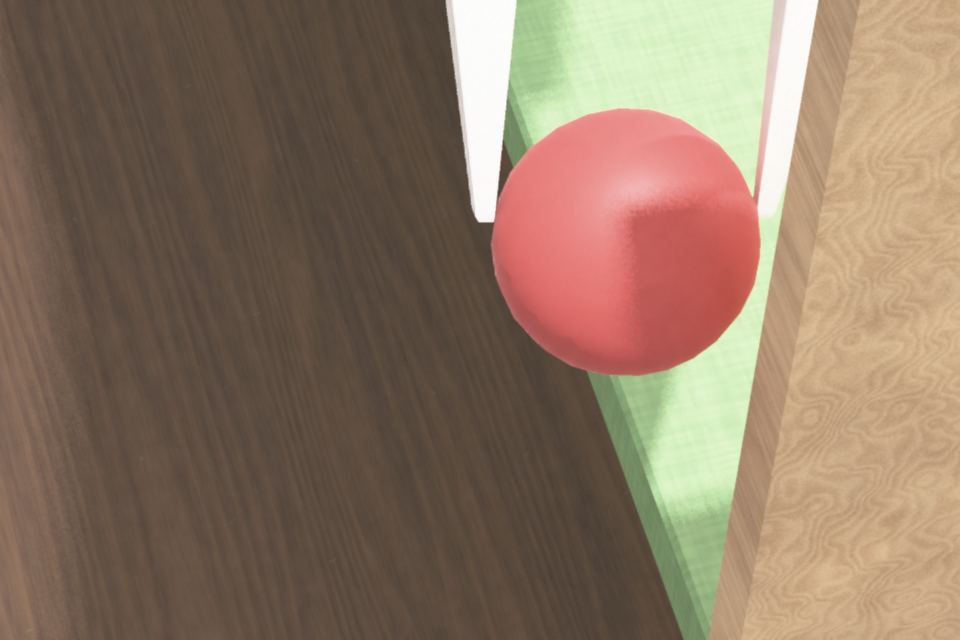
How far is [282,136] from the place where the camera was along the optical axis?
234.4 centimetres

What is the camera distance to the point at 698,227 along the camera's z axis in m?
0.956

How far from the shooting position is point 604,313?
0.959 m

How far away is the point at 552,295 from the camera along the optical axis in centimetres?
96.1

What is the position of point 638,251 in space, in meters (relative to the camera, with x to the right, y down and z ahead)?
(0.040, -0.017, 0.952)

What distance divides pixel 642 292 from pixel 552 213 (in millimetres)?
30

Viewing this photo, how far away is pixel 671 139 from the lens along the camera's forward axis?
37.98 inches

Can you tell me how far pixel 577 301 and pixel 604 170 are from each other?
34 mm

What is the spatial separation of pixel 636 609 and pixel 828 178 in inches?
51.83

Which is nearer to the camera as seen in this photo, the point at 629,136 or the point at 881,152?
the point at 881,152

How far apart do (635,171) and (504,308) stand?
1322 mm

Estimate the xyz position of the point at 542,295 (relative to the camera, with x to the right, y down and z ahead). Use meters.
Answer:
(0.016, -0.006, 0.963)

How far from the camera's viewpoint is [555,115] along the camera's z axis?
1.233 metres

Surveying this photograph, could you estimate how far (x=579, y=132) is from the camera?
0.969 m

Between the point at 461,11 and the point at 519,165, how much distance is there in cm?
5.4

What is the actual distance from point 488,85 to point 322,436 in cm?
127.5

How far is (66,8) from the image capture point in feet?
7.857

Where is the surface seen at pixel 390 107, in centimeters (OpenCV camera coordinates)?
(-5.6, -13.3, 235.9)

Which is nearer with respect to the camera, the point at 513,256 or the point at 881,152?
the point at 881,152

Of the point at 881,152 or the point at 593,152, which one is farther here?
the point at 593,152

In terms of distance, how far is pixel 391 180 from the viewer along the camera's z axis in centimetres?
232.8
